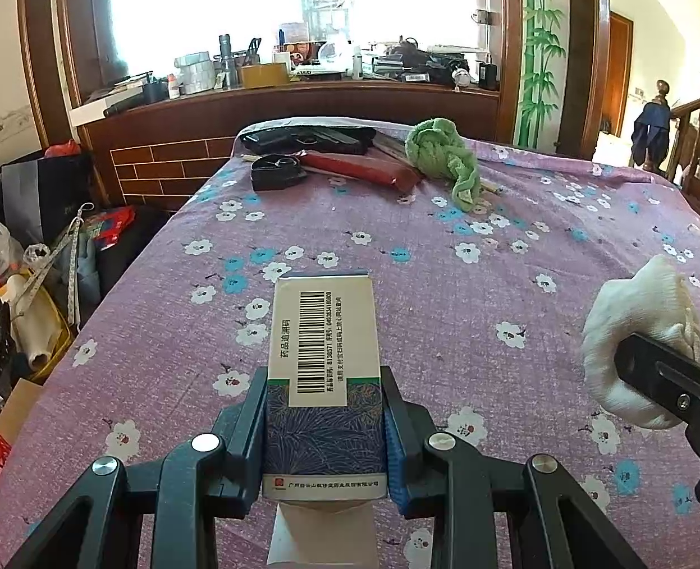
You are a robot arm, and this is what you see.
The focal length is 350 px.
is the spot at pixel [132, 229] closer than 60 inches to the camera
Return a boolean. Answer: true
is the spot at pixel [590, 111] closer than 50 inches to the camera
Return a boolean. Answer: true
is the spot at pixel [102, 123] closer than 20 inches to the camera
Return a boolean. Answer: false
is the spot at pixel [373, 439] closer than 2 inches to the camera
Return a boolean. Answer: false
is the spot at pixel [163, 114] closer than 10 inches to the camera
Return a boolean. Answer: false
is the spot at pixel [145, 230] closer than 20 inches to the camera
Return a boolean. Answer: false
